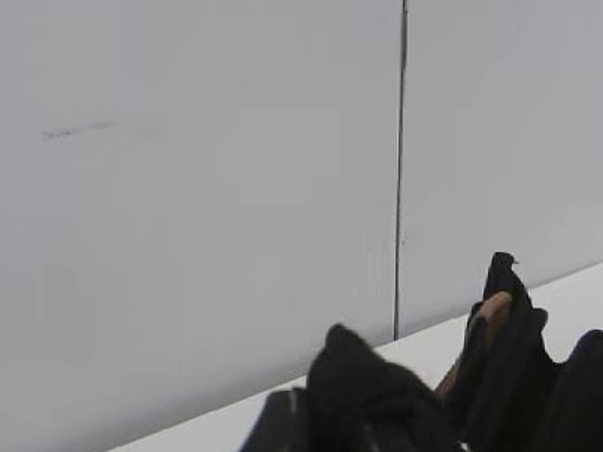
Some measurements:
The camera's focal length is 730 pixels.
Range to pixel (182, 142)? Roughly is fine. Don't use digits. forty-seven centimetres
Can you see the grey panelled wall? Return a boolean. true
